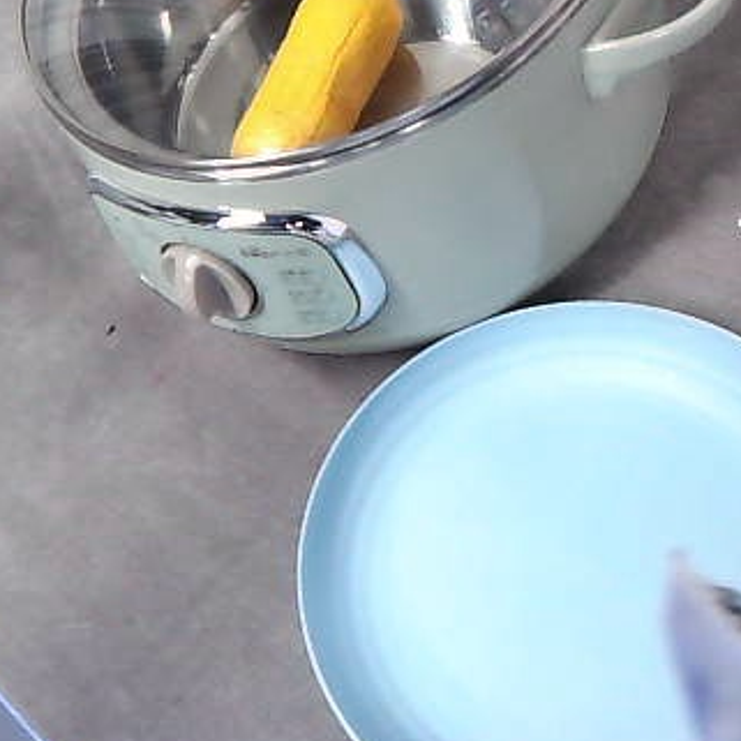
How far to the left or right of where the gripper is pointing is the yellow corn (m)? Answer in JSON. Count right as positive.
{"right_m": 0.009}
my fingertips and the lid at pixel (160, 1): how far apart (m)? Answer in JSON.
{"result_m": 0.399}
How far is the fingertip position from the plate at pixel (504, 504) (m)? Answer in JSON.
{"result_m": 0.274}
